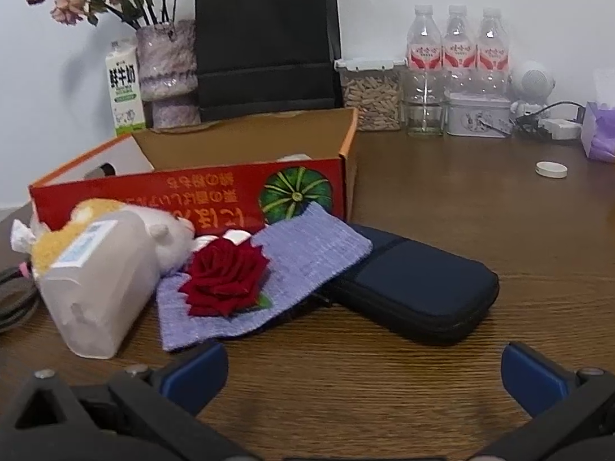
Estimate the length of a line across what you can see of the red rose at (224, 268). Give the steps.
True size ≈ 4.8 cm
Opposite edges: (220, 316), (227, 238)
Size in pixels = √((227 - 220)² + (316 - 238)²) = 78 px
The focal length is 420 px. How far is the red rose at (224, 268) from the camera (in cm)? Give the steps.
Depth = focal length × true size / size in pixels = 420 × 4.8 / 78 = 25.8 cm
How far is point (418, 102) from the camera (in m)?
0.666
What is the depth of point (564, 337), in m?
0.227
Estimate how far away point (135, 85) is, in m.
0.714
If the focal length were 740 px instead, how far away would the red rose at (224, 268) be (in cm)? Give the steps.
Depth = focal length × true size / size in pixels = 740 × 4.8 / 78 = 45.5 cm
